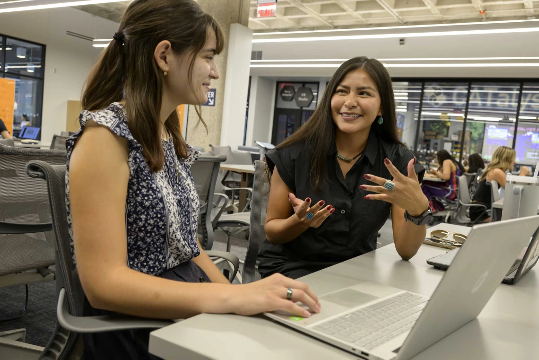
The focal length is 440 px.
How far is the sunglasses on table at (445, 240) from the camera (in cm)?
162.3
